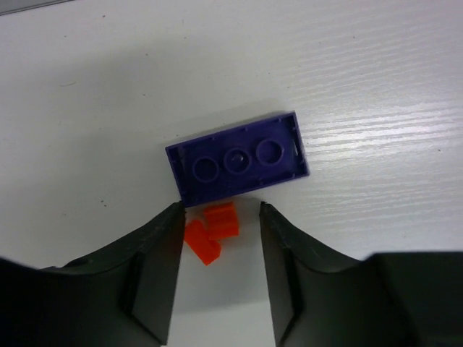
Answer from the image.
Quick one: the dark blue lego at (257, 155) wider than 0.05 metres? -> Nope.
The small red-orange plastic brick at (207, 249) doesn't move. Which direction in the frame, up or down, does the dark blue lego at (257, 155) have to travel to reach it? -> Down.
